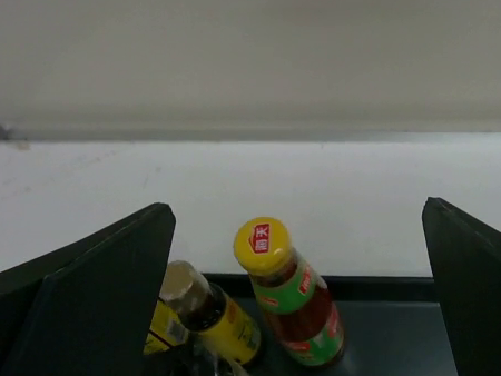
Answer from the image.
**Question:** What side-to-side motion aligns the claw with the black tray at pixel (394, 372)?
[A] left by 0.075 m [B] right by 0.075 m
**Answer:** [B]

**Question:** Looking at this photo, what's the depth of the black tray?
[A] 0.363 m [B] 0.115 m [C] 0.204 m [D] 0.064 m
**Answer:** [A]

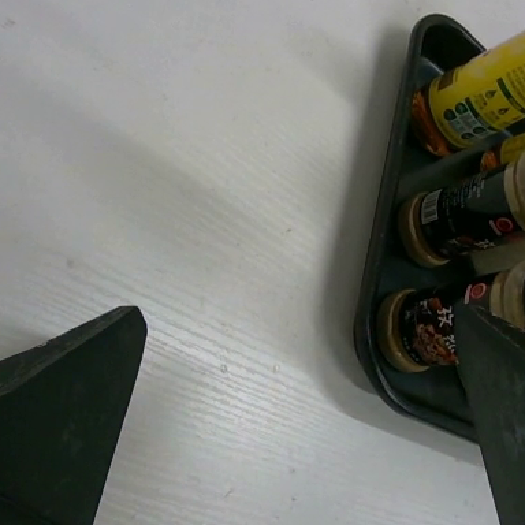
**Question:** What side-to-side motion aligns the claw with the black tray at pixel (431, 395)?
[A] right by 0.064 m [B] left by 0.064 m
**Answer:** [A]

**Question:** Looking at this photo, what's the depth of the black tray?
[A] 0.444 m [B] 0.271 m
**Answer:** [B]

